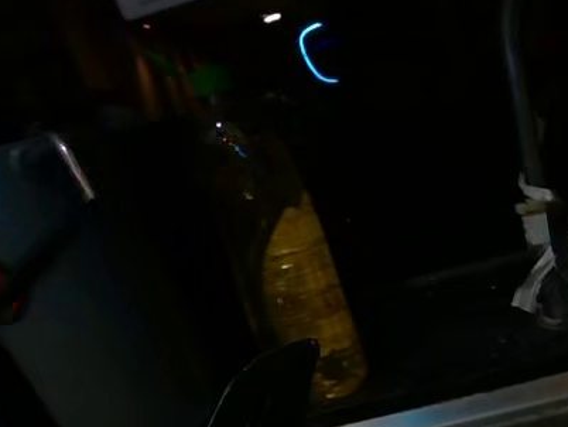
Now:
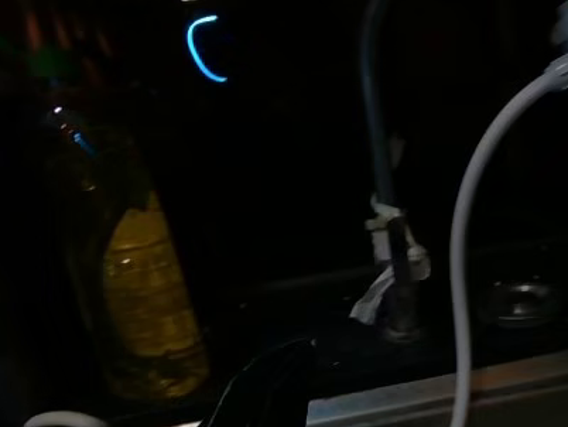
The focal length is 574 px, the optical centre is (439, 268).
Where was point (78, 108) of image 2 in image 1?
[235, 121]
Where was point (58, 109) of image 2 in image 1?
[219, 124]
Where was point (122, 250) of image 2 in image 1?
[280, 256]
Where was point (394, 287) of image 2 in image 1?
[555, 271]
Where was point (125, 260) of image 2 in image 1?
[284, 266]
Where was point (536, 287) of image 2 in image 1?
out of view
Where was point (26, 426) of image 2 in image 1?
out of view
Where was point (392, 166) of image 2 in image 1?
[540, 144]
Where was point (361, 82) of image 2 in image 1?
[505, 59]
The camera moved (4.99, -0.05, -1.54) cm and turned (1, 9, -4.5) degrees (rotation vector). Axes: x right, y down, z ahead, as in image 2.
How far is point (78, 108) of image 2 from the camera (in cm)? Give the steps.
Match in image 1: (235, 121)
Lens distortion: small
Without the rotation = (235, 121) rotated by (-1, -9, 4.5) degrees = (141, 101)
Shift in x = 141 - 78 = 63 px
Pixels from centre = 141 - 439 = -298 px
Depth = (focal length · move right - pixels from centre · move ahead) / shift = (574 · 4.99 - (-298) · (-1.54)) / 63 = (2864.26 - 458.92) / 63 = 2405.34 / 63 = 38.2 cm
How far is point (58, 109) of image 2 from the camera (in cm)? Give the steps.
Match in image 1: (219, 124)
Lens distortion: small
Without the rotation = (219, 124) rotated by (-1, -9, 4.5) degrees = (122, 102)
Shift in x = 122 - 58 = 64 px
Pixels from centre = 122 - 439 = -317 px
Depth = (focal length · move right - pixels from centre · move ahead) / shift = (574 · 4.99 - (-317) · (-1.54)) / 64 = (2864.26 - 488.18) / 64 = 2376.08 / 64 = 37.1 cm
